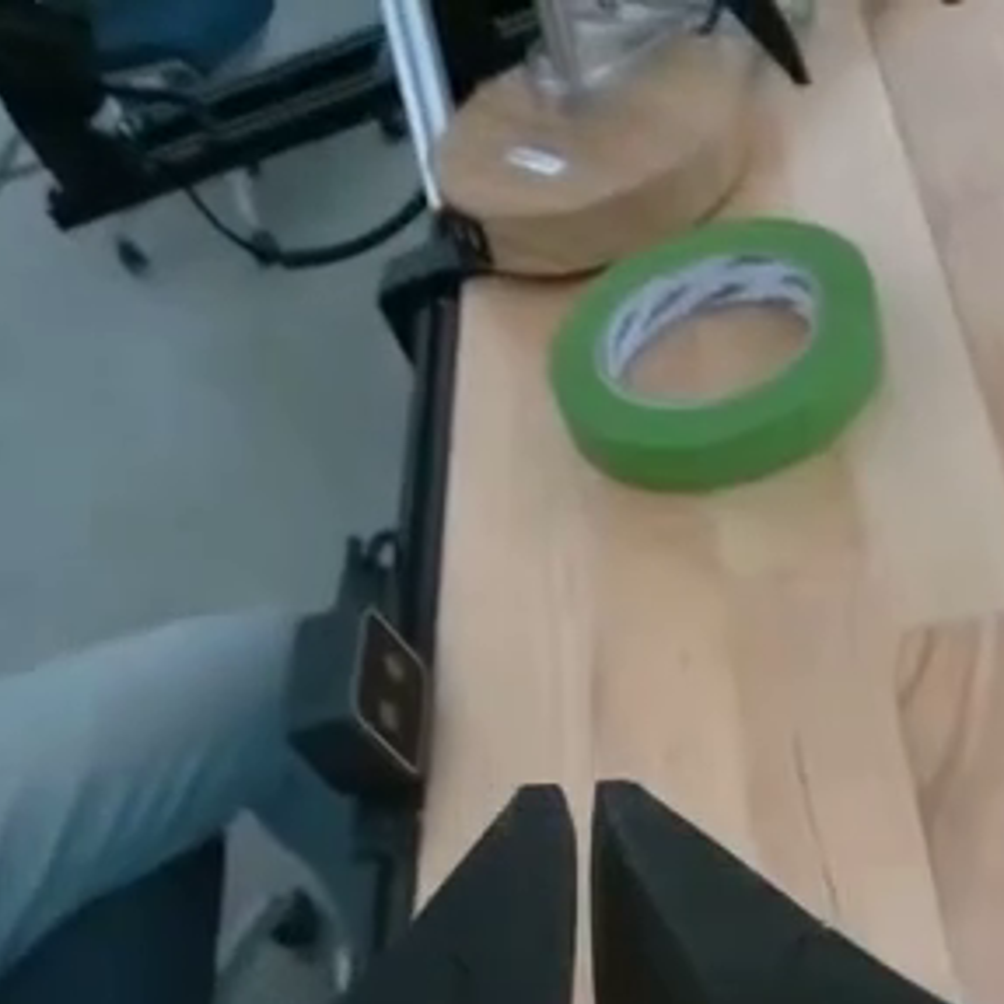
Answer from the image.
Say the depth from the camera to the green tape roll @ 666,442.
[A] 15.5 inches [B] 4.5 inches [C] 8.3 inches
[A]
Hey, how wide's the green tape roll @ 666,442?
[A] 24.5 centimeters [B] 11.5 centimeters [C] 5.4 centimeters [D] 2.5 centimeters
[B]
